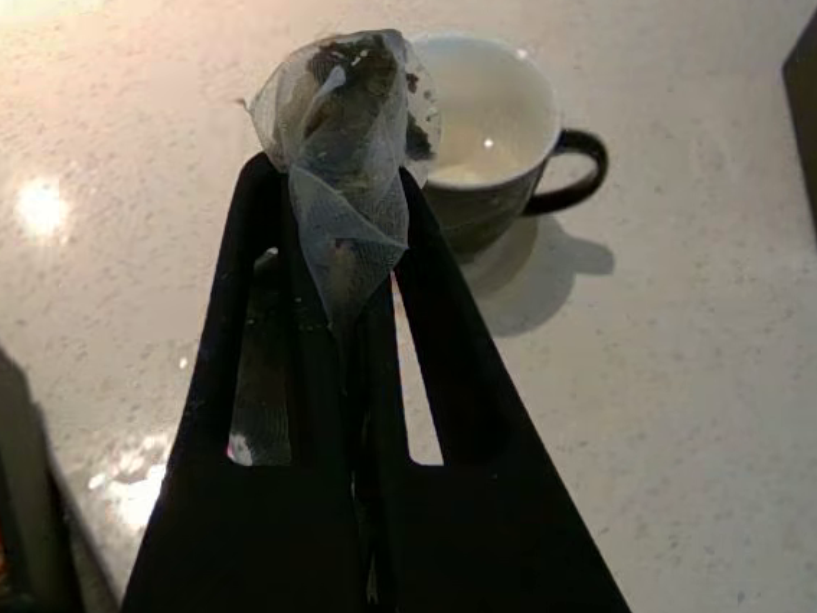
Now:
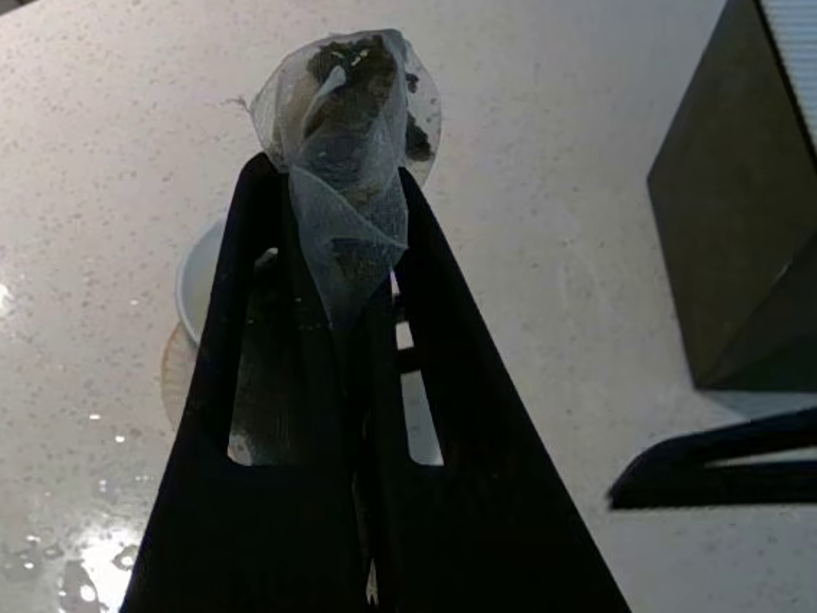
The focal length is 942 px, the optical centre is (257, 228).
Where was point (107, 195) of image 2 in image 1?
[261, 49]
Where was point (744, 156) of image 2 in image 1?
out of view
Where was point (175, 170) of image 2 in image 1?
[325, 31]
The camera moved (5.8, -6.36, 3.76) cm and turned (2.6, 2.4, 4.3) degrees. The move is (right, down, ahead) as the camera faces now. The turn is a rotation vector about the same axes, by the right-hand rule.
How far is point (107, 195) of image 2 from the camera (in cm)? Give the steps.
Same point in image 1: (261, 49)
Lens distortion: small
Without the rotation = (261, 49) rotated by (-2.6, -2.4, -4.3) degrees = (210, 94)
Disparity in x = 210 - 107 = 103 px
Pixels from centre = 210 - 257 = -47 px
Depth = (focal length * move right - pixels from centre * move ahead) / disparity = (942 * 5.8 - (-47) * 3.76) / 103 = (5463.6 - (-176.72)) / 103 = 5640.32 / 103 = 54.8 cm
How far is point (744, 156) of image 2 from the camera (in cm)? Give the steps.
Same point in image 1: out of view, so can't triangulate
Depth ~ 40.0 cm
